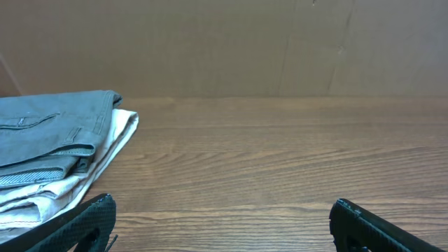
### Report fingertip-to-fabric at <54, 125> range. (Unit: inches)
approx. 12.9 in

